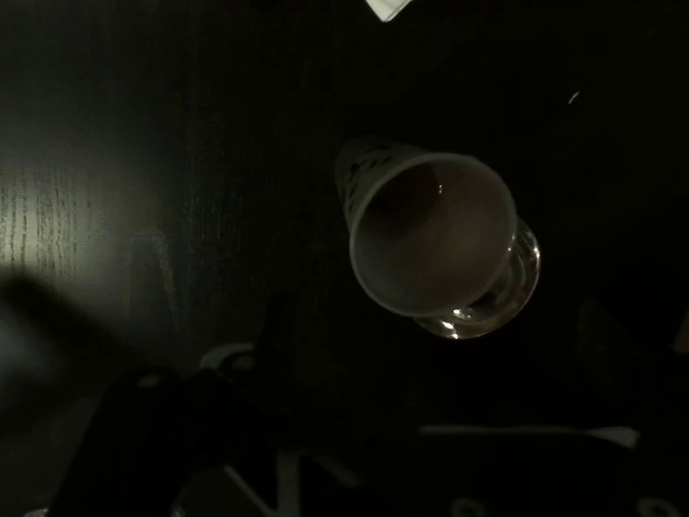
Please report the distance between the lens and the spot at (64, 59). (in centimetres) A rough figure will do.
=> around 38 cm
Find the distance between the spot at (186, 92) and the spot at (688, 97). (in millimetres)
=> around 448 mm
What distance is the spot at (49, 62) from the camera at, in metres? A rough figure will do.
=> around 0.38 m
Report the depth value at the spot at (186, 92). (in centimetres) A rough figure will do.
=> around 41 cm
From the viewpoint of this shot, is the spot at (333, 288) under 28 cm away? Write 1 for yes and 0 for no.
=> 0
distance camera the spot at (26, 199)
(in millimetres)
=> around 418 mm
